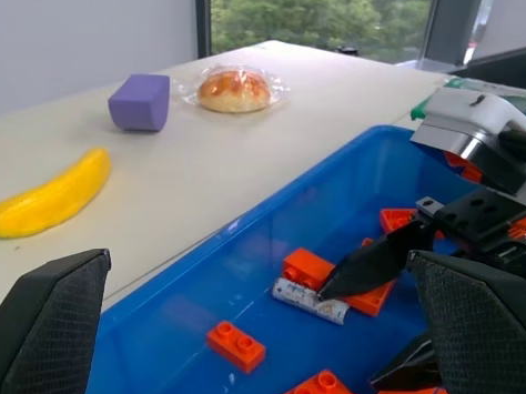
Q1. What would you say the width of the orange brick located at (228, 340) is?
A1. approx. 0.016 meters

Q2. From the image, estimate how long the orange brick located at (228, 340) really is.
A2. approx. 0.031 meters

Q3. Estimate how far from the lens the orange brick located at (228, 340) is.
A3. approx. 0.239 meters

